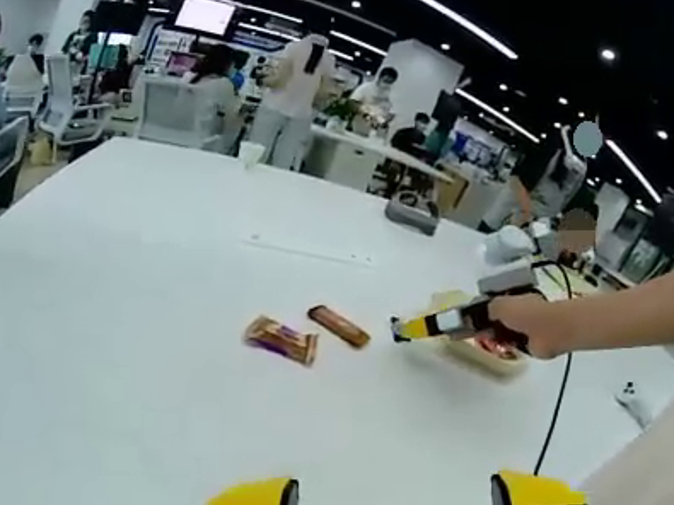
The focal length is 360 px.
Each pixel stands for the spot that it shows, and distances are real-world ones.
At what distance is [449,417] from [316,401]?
0.172 metres

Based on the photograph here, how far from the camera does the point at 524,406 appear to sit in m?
0.469

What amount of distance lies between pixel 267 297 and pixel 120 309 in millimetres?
214

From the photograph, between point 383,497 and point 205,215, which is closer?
point 383,497

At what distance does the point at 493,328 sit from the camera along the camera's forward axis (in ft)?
1.277

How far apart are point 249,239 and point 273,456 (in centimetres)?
47.6

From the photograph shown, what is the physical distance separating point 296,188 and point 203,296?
808 millimetres

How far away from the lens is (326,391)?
1.241ft

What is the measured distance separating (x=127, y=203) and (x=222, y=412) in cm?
54.0

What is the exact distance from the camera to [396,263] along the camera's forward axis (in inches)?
34.17

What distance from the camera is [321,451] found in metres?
0.298

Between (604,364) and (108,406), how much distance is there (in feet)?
3.642

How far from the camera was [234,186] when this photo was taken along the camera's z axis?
3.258ft

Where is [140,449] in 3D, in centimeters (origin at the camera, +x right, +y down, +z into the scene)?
(-16.7, 14.8, 23.2)

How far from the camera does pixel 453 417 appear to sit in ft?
1.313

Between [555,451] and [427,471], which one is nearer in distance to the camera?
[427,471]

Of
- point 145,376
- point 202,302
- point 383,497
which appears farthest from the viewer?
point 202,302

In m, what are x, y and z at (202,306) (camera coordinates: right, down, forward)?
(-0.176, 0.064, 0.445)

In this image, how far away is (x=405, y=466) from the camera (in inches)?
12.05

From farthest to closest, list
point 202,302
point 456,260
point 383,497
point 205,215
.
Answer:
point 456,260 → point 205,215 → point 202,302 → point 383,497

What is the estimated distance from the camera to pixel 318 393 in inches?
14.57

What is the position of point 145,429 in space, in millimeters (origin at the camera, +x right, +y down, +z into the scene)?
(-169, 139, 252)

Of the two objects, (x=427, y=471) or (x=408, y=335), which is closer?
(x=427, y=471)
